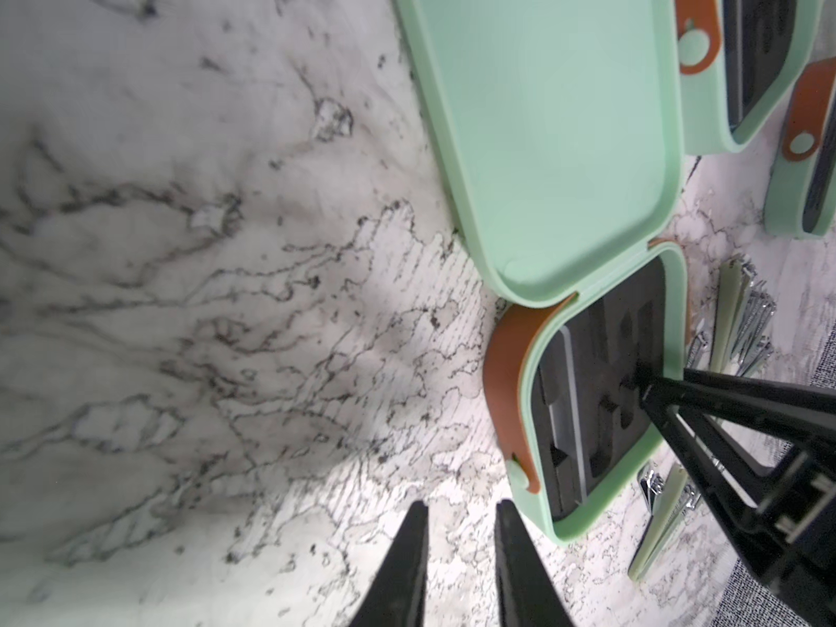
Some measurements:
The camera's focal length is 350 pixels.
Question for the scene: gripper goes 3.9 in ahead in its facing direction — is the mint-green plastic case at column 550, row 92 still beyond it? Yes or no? no
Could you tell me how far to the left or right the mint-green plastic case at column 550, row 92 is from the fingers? About 1.1 in to the right.
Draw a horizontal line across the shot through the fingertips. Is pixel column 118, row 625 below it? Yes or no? Yes.
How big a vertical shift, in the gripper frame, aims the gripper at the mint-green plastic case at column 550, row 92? Shift 3.8 in up to line up.
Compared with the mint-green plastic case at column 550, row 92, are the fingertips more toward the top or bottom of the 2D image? The fingertips are closer to the bottom edge than the mint-green plastic case at column 550, row 92.
